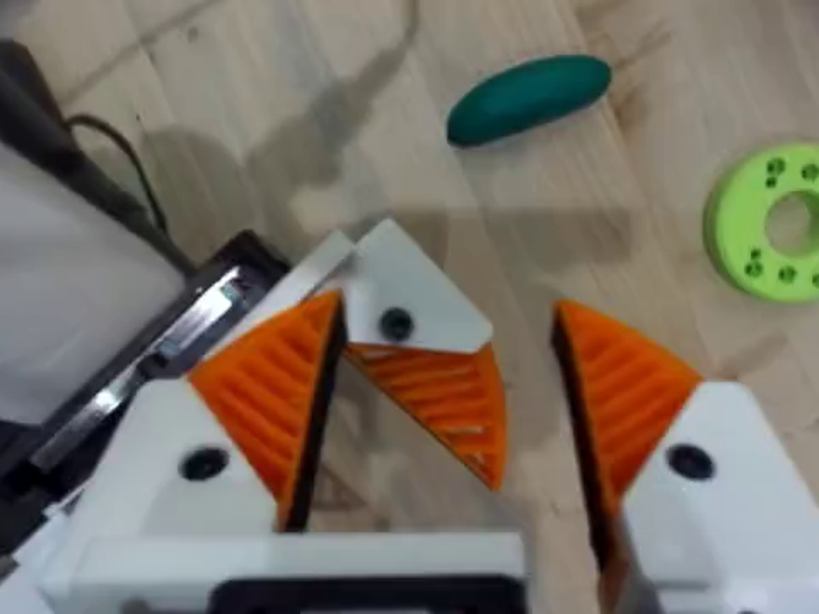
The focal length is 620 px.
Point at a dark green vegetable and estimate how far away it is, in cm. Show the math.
Location: (526, 99)
Endpoints: (445, 126), (610, 65)
Size in the image = sqrt((610 - 445)**2 + (126 - 65)**2) = 176 px
True size ~ 9.1 cm
Distance = focal length * true size / size in the image = 620 * 9.1 / 176 = 32.1 cm
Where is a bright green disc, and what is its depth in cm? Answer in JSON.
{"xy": [789, 222], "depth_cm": 35.6}
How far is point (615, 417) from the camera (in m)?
0.131
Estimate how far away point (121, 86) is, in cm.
35.3
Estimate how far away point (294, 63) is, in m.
0.351
